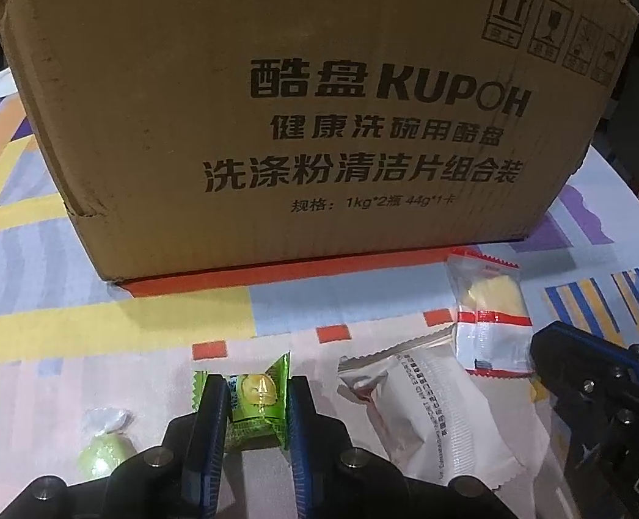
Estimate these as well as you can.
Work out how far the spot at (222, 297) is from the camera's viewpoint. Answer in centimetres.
15.4 cm
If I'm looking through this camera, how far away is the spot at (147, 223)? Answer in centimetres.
12.5 cm
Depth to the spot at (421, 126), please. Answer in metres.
0.121 m
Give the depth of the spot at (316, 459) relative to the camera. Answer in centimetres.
7.7 cm
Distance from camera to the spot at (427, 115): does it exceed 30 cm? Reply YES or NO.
NO
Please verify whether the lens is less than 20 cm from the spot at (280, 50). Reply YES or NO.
YES
